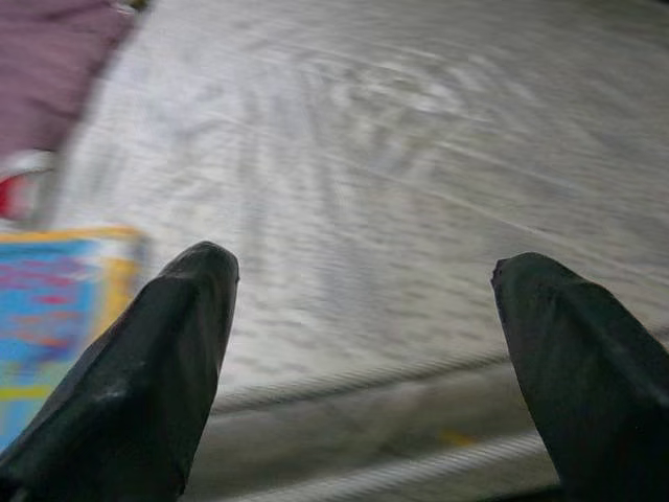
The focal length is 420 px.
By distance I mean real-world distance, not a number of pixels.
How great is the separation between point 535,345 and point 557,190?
1.333 ft

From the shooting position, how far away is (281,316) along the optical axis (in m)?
0.299

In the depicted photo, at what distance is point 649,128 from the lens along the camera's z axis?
56.3 centimetres

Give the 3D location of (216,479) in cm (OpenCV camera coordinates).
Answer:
(-6.9, 13.8, 25.2)

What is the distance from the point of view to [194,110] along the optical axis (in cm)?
52.6

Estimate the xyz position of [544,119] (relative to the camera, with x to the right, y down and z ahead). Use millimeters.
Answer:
(277, -166, 561)

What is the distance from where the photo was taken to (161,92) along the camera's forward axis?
56.0 centimetres

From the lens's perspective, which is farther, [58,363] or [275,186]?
[275,186]

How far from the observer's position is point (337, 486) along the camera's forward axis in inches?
11.07

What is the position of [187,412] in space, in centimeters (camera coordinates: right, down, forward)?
(-2.5, 2.8, 7.2)

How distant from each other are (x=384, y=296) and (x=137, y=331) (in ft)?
0.864

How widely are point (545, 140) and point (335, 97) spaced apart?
0.890 ft

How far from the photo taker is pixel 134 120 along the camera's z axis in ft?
1.634

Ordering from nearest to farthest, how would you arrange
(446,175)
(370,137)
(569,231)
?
(569,231)
(446,175)
(370,137)

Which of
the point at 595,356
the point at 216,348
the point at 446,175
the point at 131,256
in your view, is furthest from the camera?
the point at 446,175

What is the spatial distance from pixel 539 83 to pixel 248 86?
447 millimetres

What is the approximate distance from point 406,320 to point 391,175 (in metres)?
0.187

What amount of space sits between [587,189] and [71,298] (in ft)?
1.559

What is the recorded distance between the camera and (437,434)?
28.0 centimetres

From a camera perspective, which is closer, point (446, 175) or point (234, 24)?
point (446, 175)

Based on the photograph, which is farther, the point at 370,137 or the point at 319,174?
the point at 370,137

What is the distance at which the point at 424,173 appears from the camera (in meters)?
0.447

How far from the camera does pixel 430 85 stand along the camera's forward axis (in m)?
0.628
